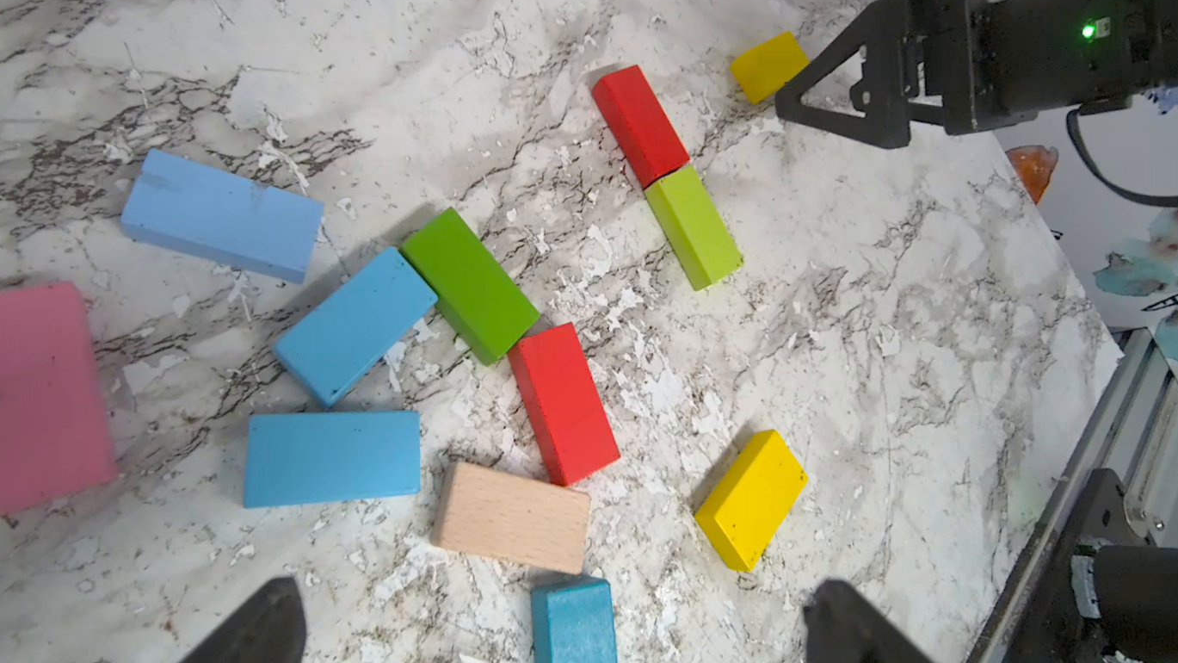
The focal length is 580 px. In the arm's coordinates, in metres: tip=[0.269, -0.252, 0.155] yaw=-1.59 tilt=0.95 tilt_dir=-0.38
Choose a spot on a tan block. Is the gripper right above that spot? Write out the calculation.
Tan block: pixel (511, 517)
Where the gripper would land: (379, 565)
Error right in the image ≈ 0.046 m
Error up in the image ≈ 0.015 m
Image right, in the arm's axes = (cos(yaw), sin(yaw)) = (cos(-1.59), sin(-1.59)) = (-0.019, -1.000)
Image up, in the arm's axes = (-sin(yaw), cos(yaw)) = (1.000, -0.019)
Move = error right × image right + error up × image up = 0.046 × (-0.019, -1.000) + 0.015 × (1.000, -0.019) = (0.014, -0.046) m
Target = tip + move = (0.269, -0.252) + (0.014, -0.046) = (0.283, -0.298) m
Length of the move = √(0.014² + (-0.046)²) = 0.048 m
Lined up (within 0.02 m)? 0.048 ≥ 0.02, so no
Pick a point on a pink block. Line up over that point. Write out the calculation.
Pink block: pixel (30, 393)
Where the gripper would land: (379, 565)
Error right in the image ≈ -0.111 m
Error up in the image ≈ 0.045 m
Image right, in the arm's axes = (cos(yaw), sin(yaw)) = (cos(-1.59), sin(-1.59)) = (-0.019, -1.000)
Image up, in the arm's axes = (-sin(yaw), cos(yaw)) = (1.000, -0.019)
Move = error right × image right + error up × image up = -0.111 × (-0.019, -1.000) + 0.045 × (1.000, -0.019) = (0.047, 0.110) m
Target = tip + move = (0.269, -0.252) + (0.047, 0.110) = (0.316, -0.142) m
Length of the move = √(0.047² + 0.110²) = 0.120 m
Lined up already (within 0.02 m)? 0.120 ≥ 0.02, so no
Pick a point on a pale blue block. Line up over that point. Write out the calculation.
Pale blue block: pixel (223, 213)
Where the gripper would land: (379, 565)
Error right in the image ≈ -0.072 m
Error up in the image ≈ 0.109 m
Image right, in the arm's axes = (cos(yaw), sin(yaw)) = (cos(-1.59), sin(-1.59)) = (-0.019, -1.000)
Image up, in the arm's axes = (-sin(yaw), cos(yaw)) = (1.000, -0.019)
Move = error right × image right + error up × image up = -0.072 × (-0.019, -1.000) + 0.109 × (1.000, -0.019) = (0.110, 0.070) m
Target = tip + move = (0.269, -0.252) + (0.110, 0.070) = (0.379, -0.182) m
Length of the move = √(0.110² + 0.070²) = 0.130 m
Lined up already (within 0.02 m)? 0.130 ≥ 0.02, so no
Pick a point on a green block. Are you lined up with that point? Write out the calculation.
Green block: pixel (468, 282)
Where the gripper would land: (379, 565)
Error right in the image ≈ 0.021 m
Error up in the image ≈ 0.100 m
Image right, in the arm's axes = (cos(yaw), sin(yaw)) = (cos(-1.59), sin(-1.59)) = (-0.019, -1.000)
Image up, in the arm's axes = (-sin(yaw), cos(yaw)) = (1.000, -0.019)
Move = error right × image right + error up × image up = 0.021 × (-0.019, -1.000) + 0.100 × (1.000, -0.019) = (0.100, -0.023) m
Target = tip + move = (0.269, -0.252) + (0.100, -0.023) = (0.369, -0.275) m
Length of the move = √(0.100² + (-0.023)²) = 0.103 m
Lined up (within 0.02 m)? 0.103 ≥ 0.02, so no
